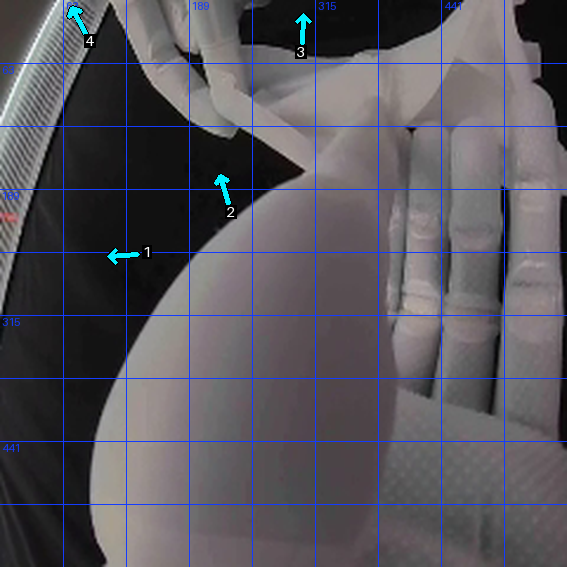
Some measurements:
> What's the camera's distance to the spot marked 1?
roughly 80.7 cm
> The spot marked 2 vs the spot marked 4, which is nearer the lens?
the spot marked 2
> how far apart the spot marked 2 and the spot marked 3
roughly 38.9 cm
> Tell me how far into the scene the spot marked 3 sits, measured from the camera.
roughly 67.8 cm
